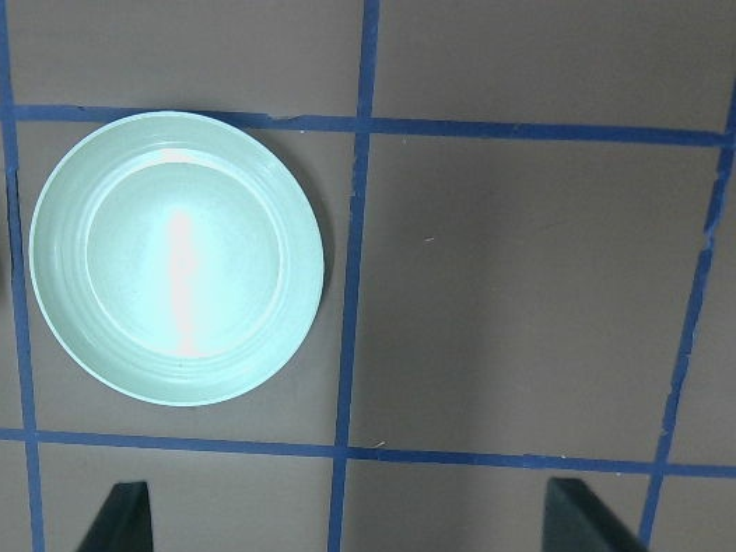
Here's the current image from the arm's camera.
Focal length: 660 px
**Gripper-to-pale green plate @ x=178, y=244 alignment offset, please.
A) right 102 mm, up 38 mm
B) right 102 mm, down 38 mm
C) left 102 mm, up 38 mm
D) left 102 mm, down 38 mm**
C) left 102 mm, up 38 mm

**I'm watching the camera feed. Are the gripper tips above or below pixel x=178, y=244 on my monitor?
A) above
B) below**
B) below

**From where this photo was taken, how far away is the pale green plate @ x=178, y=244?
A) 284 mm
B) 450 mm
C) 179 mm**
B) 450 mm

